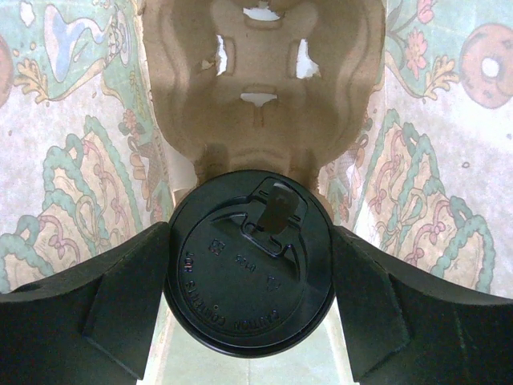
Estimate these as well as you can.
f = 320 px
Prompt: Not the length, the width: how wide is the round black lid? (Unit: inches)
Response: About 2.7 in.

